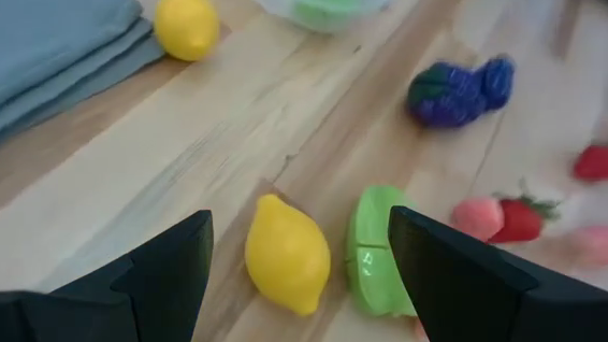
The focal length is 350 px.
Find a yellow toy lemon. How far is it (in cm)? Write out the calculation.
Pixel: (287, 246)
Endpoints: (247, 235), (328, 276)
Size in pixels = √((328 − 247)² + (276 − 235)²) = 91 px
Real size ≈ 4.5 cm
Depth = focal length × real size ÷ size in pixels = 350 × 4.5 ÷ 91 = 17.3 cm
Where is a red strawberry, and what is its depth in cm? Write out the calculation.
Pixel: (590, 169)
Endpoints: (590, 145), (590, 181)
Size in pixels = 181 − 145 = 36 px
Real size ≈ 3.1 cm
Depth = focal length × real size ÷ size in pixels = 350 × 3.1 ÷ 36 = 30.1 cm
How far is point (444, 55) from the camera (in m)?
0.33
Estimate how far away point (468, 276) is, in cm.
6.9
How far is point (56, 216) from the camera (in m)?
0.18
